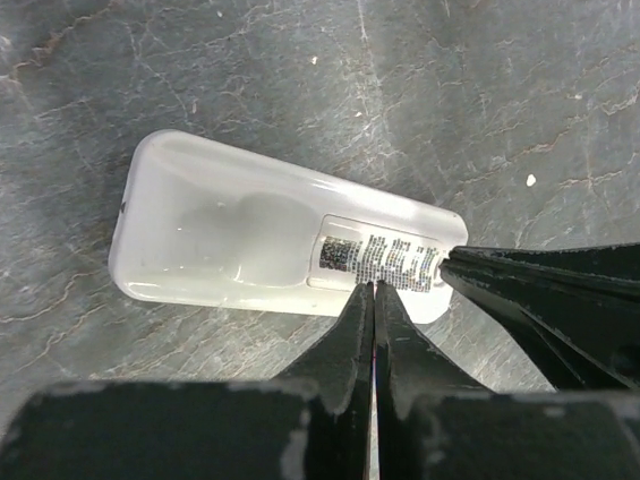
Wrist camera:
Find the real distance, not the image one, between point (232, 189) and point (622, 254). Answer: About 10.6 cm
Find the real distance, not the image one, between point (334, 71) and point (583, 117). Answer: About 16.4 cm
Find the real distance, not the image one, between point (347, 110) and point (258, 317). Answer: About 8.3 cm
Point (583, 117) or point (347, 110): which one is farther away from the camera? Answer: Point (583, 117)
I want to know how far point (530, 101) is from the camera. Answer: About 23.0 cm
